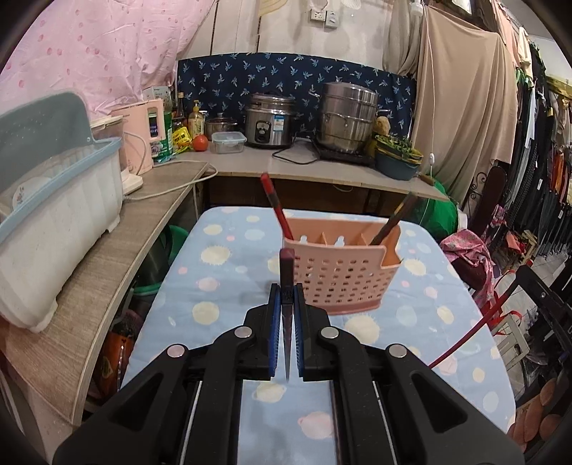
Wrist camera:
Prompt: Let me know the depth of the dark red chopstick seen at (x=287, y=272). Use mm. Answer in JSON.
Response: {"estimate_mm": 109}

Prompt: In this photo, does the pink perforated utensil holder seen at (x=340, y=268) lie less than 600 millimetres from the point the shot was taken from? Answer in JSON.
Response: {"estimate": true}

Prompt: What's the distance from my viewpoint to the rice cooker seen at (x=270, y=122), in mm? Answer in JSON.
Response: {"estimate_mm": 907}

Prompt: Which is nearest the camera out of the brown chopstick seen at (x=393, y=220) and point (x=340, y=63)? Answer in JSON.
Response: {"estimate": "brown chopstick seen at (x=393, y=220)"}

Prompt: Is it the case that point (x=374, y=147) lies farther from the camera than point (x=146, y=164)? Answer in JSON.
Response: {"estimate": true}

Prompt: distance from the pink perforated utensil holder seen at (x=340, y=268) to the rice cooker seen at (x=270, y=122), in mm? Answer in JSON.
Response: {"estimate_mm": 837}

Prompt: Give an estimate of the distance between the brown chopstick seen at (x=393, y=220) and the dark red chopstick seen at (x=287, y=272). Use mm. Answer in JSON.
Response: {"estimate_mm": 220}

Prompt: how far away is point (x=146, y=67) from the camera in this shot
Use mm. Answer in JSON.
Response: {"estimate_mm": 656}

